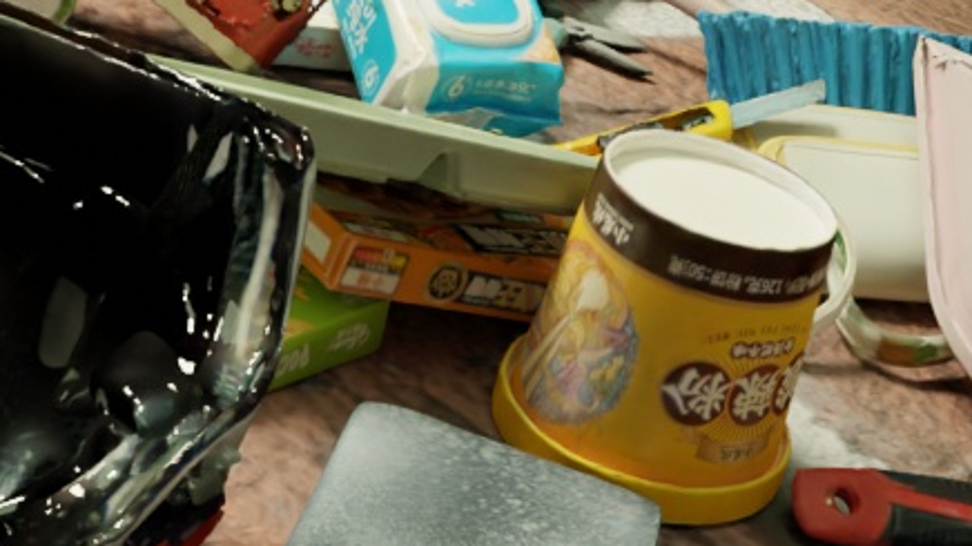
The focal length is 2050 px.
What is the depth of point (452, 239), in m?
0.828
